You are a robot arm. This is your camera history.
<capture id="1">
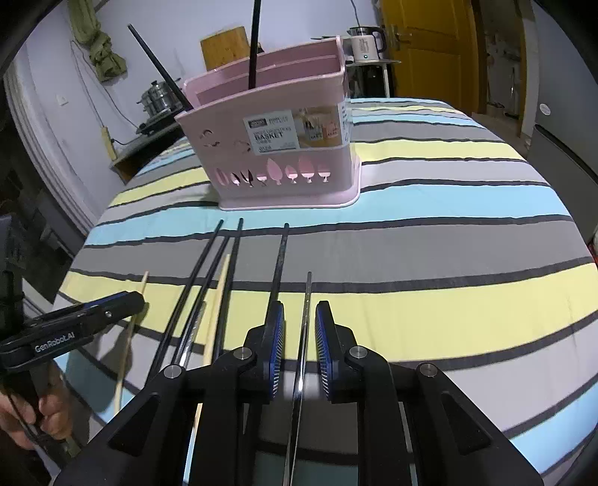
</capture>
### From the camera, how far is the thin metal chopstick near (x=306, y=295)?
5.7 inches.

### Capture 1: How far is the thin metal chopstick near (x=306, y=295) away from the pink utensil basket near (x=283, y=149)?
4.3 inches.

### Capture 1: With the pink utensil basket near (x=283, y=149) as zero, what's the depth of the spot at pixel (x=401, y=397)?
-4.1 inches.

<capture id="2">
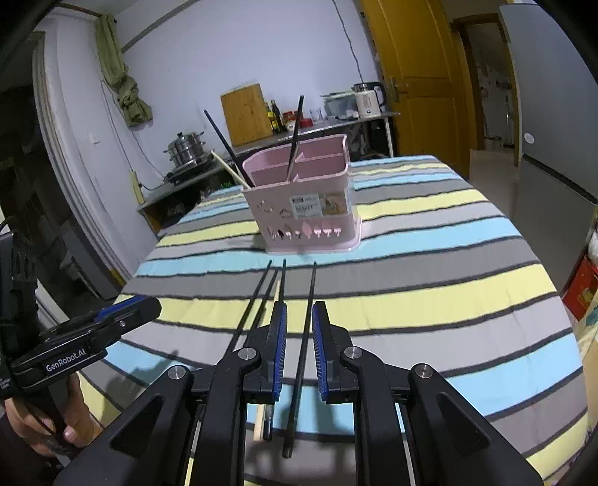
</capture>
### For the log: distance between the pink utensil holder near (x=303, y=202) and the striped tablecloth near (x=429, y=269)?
6.8 inches.

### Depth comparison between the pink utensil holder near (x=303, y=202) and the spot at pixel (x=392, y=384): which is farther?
The pink utensil holder near (x=303, y=202).

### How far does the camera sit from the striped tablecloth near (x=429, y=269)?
9.3 inches.

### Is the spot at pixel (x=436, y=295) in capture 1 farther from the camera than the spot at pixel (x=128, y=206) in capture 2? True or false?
False.

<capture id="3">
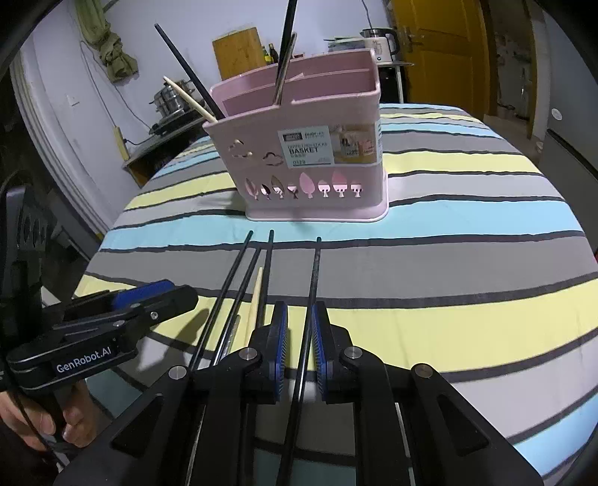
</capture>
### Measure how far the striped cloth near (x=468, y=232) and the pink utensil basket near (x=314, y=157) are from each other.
5.5 inches.

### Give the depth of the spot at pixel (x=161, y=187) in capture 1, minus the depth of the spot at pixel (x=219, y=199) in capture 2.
-14.2 inches.

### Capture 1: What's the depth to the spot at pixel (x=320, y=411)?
3.9 inches.

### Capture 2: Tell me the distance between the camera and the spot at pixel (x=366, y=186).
17.2 inches.

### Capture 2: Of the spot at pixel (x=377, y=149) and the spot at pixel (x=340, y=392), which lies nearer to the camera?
The spot at pixel (x=340, y=392).

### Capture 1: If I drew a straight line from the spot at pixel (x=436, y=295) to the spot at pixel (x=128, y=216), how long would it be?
15.7 inches.

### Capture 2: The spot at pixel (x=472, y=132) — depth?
83.0 inches.

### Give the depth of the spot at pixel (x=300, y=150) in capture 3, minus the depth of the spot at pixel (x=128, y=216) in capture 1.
-5.1 inches.

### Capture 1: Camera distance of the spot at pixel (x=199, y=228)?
8.5 inches.

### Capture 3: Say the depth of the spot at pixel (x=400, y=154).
9.8 inches.

